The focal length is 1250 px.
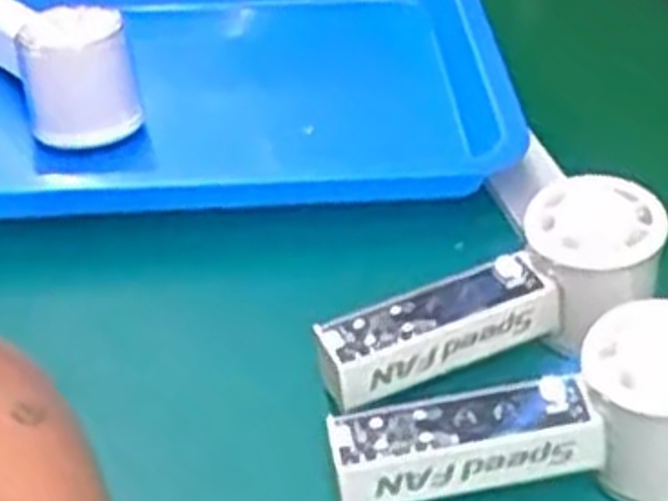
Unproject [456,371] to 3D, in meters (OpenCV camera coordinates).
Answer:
(0.050, 0.050, 0.513)

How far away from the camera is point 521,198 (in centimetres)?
63.3

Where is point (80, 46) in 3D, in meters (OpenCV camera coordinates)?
(-0.131, -0.106, 0.655)

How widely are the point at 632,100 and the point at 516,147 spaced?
36.4 centimetres

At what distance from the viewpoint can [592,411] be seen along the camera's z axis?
1.451 ft

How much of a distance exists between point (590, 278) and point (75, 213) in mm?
261

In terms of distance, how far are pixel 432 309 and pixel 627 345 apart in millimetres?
87

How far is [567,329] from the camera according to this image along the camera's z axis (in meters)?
0.52

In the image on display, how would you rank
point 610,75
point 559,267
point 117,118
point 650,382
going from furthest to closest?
point 610,75, point 117,118, point 559,267, point 650,382

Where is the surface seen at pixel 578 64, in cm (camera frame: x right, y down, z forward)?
(20.8, -15.9, 106.1)

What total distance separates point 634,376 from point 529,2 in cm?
82.3

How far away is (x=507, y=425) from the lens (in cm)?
44.7

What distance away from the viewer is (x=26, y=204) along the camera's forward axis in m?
0.62

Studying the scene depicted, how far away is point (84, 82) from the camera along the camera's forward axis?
0.66 metres

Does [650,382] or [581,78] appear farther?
[581,78]

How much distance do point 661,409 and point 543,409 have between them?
4.4 centimetres

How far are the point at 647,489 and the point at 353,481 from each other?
109 millimetres

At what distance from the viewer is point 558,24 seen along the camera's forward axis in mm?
1103

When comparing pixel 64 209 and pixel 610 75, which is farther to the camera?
pixel 610 75

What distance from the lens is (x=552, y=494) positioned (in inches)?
18.39

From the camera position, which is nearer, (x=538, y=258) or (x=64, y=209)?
(x=538, y=258)

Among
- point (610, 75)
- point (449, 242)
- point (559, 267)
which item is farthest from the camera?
point (610, 75)

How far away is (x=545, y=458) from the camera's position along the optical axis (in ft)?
1.50
